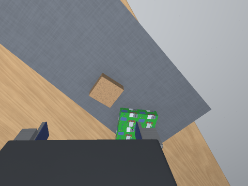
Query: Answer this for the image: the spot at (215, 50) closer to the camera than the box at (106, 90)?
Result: no
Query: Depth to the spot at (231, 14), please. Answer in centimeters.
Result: Around 110 cm.
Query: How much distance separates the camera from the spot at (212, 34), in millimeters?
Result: The camera is 1146 mm from the spot at (212, 34).
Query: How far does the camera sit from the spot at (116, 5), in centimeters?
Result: The depth is 41 cm.
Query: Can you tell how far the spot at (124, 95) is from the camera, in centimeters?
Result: About 53 cm.
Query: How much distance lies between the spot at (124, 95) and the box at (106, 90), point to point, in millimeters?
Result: Straight line: 75 mm.
